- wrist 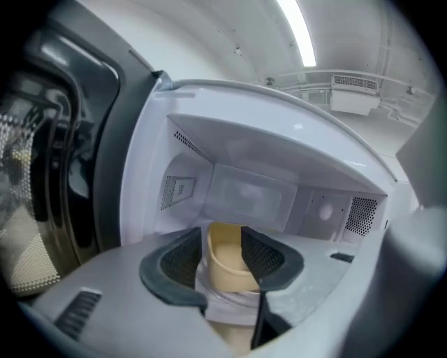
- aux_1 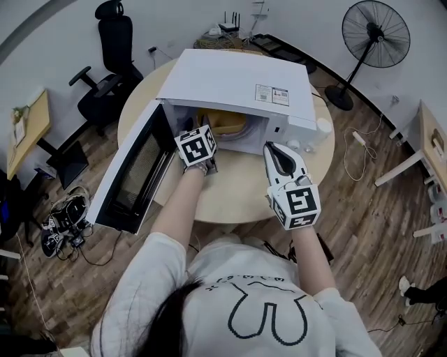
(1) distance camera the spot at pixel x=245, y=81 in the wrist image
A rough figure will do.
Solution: It's about 1.9 m away.
